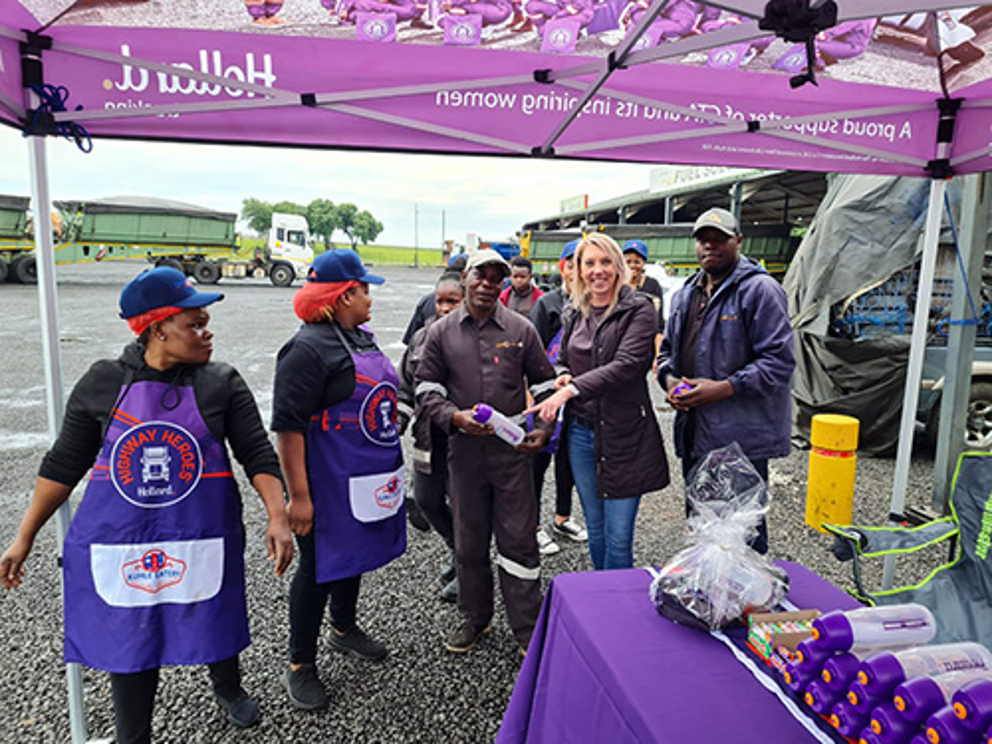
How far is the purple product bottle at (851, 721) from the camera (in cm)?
116.0
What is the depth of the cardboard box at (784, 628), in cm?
149.2
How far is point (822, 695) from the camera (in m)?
1.221
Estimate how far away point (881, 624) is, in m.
1.314
